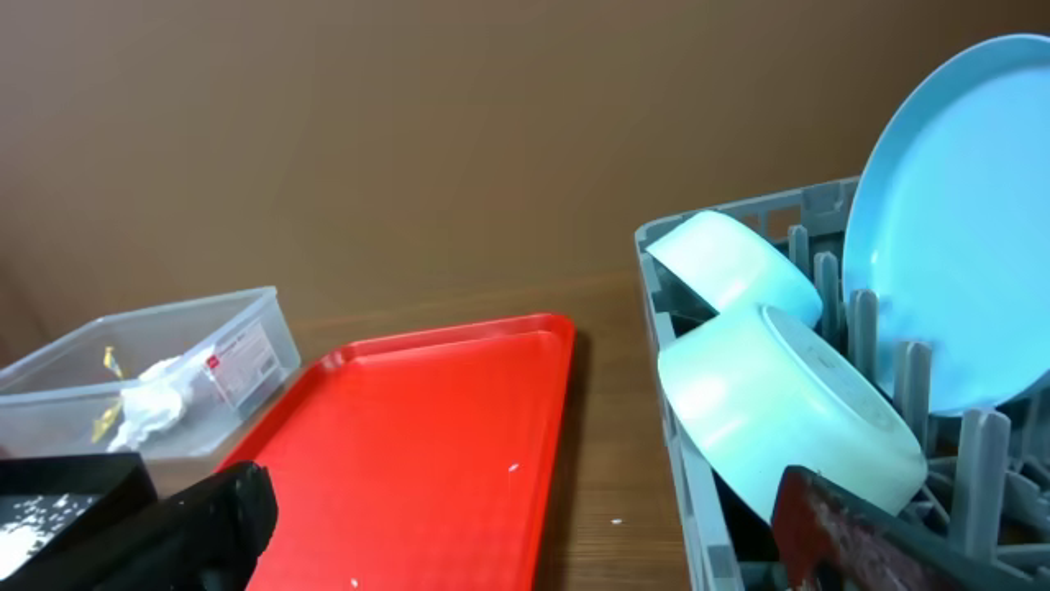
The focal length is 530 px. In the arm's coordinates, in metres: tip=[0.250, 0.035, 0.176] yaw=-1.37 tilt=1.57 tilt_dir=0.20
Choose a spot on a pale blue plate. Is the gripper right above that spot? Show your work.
Pale blue plate: pixel (949, 215)
Going straight down, the gripper lands: below the picture
Gap right in the picture ≈ 0.241 m
Gap up in the picture ≈ 0.235 m
Picture right, in the arm's axes = (cos(yaw), sin(yaw)) = (cos(-1.37), sin(-1.37)) = (0.199, -0.980)
Picture up, in the arm's axes = (-sin(yaw), cos(yaw)) = (0.980, 0.199)
Move = gap right × picture right + gap up × picture up = 0.241 × (0.199, -0.980) + 0.235 × (0.980, 0.199) = (0.278, -0.189) m
Target = tip + move = (0.250, 0.035) + (0.278, -0.189) = (0.528, -0.154) m
Length of the move = √(0.278² + (-0.189)²) = 0.336 m
Lined up (within 0.02 m)? 0.336 ≥ 0.02, so no
